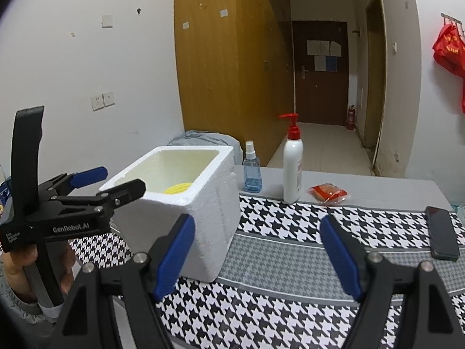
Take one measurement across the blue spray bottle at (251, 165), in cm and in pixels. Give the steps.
Physical size: about 13.4 cm
Edge pixels: (250, 140), (253, 193)
Size in the image = sqrt((253 - 250)^2 + (193 - 140)^2) = 53 px
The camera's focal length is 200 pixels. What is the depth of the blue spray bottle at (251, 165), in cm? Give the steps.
Distance from the camera = focal length * physical size / size in the image = 200 * 13.4 / 53 = 50.6 cm
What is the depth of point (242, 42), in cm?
133.4
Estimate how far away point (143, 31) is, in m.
1.041
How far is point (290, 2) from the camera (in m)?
2.876
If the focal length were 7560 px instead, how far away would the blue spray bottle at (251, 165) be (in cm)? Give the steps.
Distance from the camera = focal length * physical size / size in the image = 7560 * 13.4 / 53 = 1911.4 cm
